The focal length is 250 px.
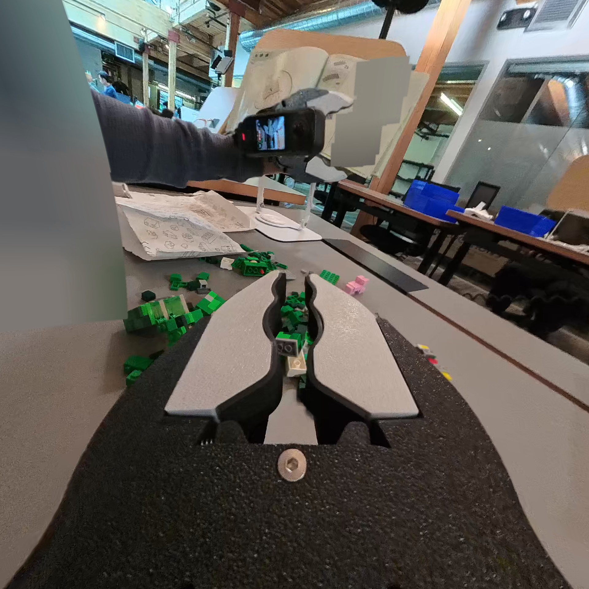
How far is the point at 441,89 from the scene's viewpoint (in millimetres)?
3621

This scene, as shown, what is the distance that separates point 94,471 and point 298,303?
0.862ft

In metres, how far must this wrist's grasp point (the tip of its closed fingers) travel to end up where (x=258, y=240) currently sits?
0.366

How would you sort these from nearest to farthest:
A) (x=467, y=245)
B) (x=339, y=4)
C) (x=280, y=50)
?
(x=280, y=50) < (x=467, y=245) < (x=339, y=4)

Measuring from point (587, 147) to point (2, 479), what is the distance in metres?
4.192

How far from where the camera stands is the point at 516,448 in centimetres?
21.4

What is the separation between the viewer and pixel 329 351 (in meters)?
0.080

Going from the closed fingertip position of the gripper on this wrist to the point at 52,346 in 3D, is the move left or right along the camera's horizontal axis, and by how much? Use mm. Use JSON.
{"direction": "left", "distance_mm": 175}

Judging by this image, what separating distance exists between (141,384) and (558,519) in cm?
27.8

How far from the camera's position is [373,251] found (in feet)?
2.125

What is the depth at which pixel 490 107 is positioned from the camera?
120.61 inches

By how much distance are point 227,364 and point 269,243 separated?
43.4cm

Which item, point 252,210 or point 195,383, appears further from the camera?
point 252,210

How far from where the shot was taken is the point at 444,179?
342.5cm

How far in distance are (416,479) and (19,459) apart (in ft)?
0.600

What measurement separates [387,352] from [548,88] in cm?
443.7

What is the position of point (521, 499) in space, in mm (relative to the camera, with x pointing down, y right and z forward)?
(146, 161, 175)

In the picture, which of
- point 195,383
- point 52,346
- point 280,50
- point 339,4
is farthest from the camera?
point 339,4

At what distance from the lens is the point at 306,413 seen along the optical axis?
7.39 inches

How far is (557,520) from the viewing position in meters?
0.169

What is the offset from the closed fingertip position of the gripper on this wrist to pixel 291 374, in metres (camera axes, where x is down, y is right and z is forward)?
(0.077, -0.003, 0.064)

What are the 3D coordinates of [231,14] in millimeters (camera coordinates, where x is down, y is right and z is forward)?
(-5334, -1194, 4704)

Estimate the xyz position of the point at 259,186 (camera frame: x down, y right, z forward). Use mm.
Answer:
(-274, -87, 624)

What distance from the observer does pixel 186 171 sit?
1.087 feet

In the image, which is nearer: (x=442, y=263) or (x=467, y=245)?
(x=467, y=245)

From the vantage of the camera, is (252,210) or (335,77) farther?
(252,210)

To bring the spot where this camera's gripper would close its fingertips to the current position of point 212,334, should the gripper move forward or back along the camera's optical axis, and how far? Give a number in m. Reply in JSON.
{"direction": "back", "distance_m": 0.058}
